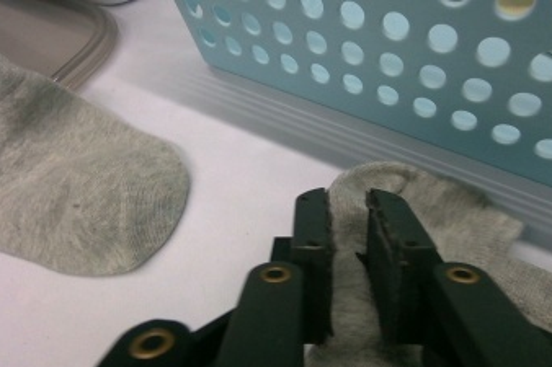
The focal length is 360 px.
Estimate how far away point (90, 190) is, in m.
0.15
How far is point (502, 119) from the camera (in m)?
0.12
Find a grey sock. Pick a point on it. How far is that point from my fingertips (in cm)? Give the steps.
Where the fingertips would meet: at (343, 216), depth: about 11.2 cm
Grey sock: at (79, 183), depth: about 15.2 cm
Ahead = object depth - fingertip depth = 15.2 - 11.2 = 4.0 cm
Right of the fingertips: about -11.1 cm
Down from the fingertips: about -1.2 cm
Distance = sqrt(ahead^2 + right^2 + down^2) = sqrt(4.0^2 + (-11.1)^2 + (-1.2)^2) = 11.9 cm
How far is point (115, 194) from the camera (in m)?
0.15
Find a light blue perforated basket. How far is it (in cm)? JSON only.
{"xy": [529, 93], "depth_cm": 10.6}
